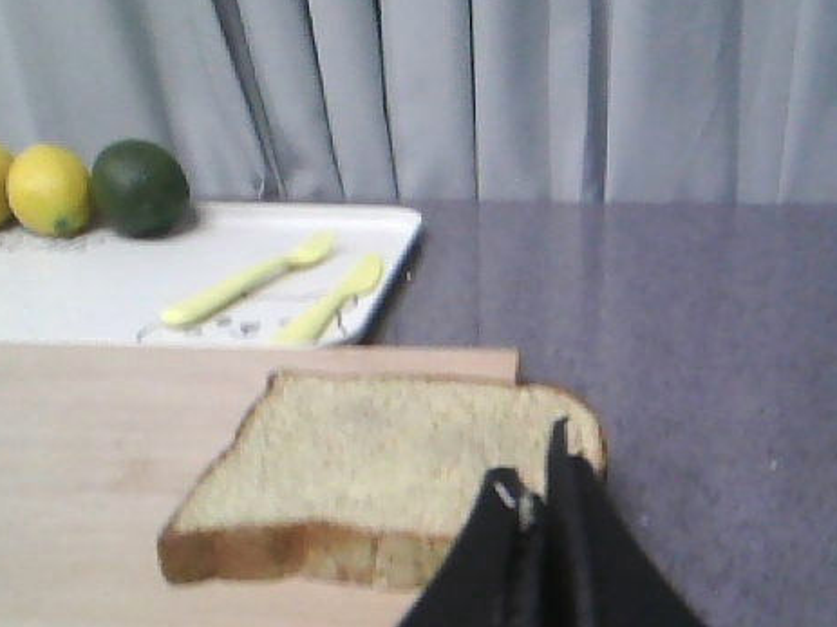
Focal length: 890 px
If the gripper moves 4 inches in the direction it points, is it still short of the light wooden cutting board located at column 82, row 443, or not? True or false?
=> true
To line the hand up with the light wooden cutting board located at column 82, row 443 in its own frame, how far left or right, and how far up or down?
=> left 7.3 inches; down 4.6 inches
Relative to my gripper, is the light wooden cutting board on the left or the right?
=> left
